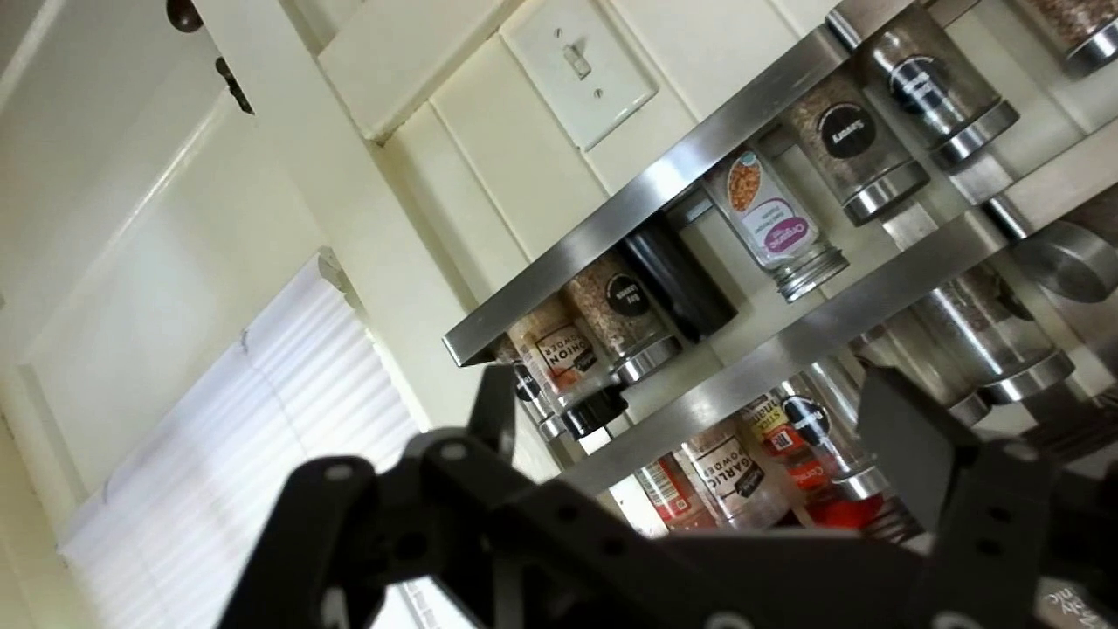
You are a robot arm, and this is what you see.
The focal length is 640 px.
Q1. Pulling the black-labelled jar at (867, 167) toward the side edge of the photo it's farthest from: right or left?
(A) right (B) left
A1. B

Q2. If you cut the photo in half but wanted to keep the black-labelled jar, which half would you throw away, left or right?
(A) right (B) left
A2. B

